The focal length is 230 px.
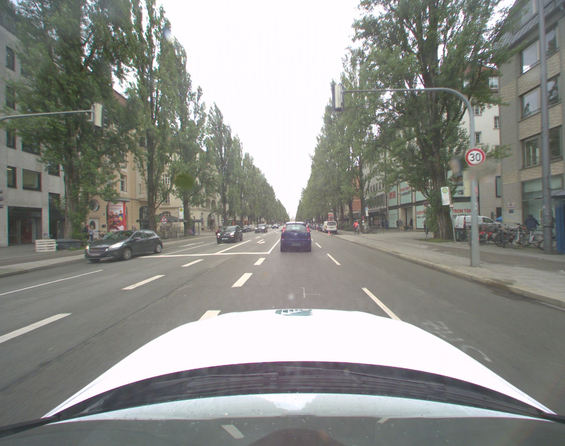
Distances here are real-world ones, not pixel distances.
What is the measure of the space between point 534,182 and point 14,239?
44529 millimetres

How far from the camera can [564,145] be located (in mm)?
13824

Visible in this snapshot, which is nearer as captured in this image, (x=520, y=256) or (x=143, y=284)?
(x=143, y=284)

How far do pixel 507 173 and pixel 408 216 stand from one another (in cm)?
1840

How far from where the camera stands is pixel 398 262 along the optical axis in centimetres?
881

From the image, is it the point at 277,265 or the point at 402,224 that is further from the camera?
the point at 402,224

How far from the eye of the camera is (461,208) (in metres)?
26.3

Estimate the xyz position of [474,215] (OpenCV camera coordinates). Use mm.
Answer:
(20052, -742, 23085)

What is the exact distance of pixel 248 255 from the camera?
11042 mm

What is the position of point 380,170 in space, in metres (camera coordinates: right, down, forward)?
(8.69, -4.56, 19.84)

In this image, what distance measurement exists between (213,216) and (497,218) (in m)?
58.5

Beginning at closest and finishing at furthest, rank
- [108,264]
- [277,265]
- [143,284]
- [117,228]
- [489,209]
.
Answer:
1. [143,284]
2. [277,265]
3. [108,264]
4. [117,228]
5. [489,209]

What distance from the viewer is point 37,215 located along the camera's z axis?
22.3m

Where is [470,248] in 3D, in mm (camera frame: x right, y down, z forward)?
(9578, 1296, 11286)

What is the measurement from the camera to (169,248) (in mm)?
18049

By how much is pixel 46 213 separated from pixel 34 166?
426cm

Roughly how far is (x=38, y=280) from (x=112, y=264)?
2728mm

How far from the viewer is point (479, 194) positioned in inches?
1029

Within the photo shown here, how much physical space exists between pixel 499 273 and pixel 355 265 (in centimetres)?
397

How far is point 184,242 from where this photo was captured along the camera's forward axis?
21720 millimetres

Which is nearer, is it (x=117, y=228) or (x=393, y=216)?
(x=117, y=228)

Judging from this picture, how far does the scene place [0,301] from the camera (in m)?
5.26

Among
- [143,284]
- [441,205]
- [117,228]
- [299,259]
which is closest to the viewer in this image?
[143,284]
